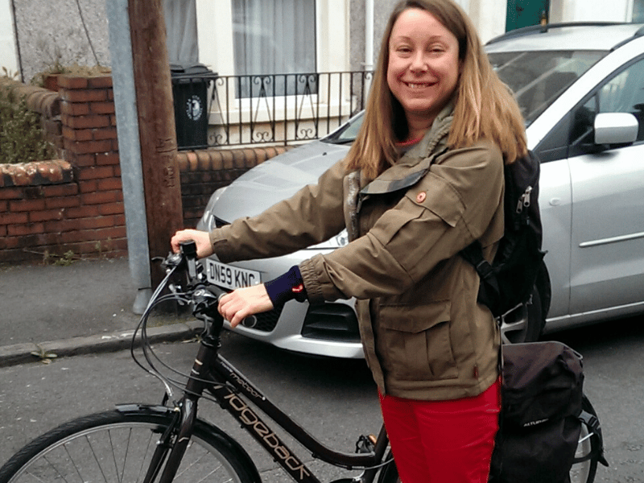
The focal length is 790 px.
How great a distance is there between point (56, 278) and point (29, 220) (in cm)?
60

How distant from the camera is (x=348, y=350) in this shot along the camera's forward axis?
3.95 meters

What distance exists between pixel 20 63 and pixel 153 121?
2.92 m

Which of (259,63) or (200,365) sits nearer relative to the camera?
(200,365)

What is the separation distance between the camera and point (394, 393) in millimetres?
2175

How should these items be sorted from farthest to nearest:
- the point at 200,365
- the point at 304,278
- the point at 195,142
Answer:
the point at 195,142 > the point at 200,365 > the point at 304,278

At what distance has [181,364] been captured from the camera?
15.2 ft

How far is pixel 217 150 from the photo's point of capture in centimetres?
723

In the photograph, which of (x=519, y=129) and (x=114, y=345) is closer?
(x=519, y=129)

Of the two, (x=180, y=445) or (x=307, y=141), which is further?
(x=307, y=141)

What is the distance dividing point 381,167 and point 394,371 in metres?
0.56

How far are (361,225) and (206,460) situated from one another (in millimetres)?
881

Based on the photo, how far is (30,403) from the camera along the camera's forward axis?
416cm

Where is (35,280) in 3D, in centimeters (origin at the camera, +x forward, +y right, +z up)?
(599, -214, -29)

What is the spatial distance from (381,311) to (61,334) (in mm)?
3405

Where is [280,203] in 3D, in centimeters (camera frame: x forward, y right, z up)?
(236, -12, 11)

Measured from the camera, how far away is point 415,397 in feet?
7.00

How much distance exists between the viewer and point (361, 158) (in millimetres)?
2184

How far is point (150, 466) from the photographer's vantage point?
2.24 m

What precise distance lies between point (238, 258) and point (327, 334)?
175cm

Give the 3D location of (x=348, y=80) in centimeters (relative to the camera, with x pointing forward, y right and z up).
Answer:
(839, 28, 170)

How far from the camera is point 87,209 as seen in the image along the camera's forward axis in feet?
21.2

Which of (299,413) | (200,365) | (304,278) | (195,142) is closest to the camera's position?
(304,278)
